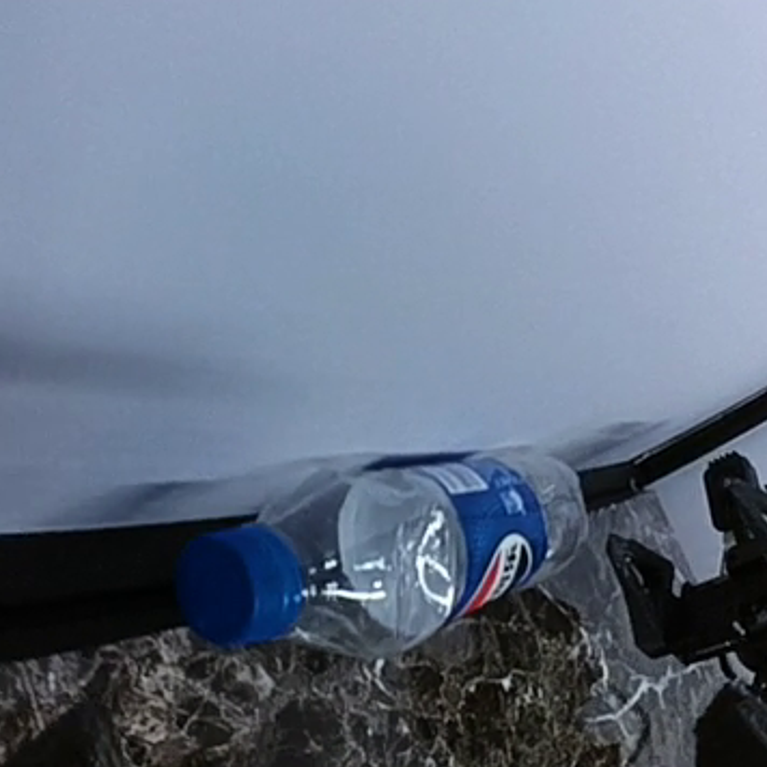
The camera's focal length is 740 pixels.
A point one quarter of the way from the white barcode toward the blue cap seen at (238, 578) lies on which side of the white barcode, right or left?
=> Left
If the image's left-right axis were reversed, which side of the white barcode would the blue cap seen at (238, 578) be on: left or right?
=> Right
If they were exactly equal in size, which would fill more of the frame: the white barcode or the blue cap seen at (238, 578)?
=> The blue cap
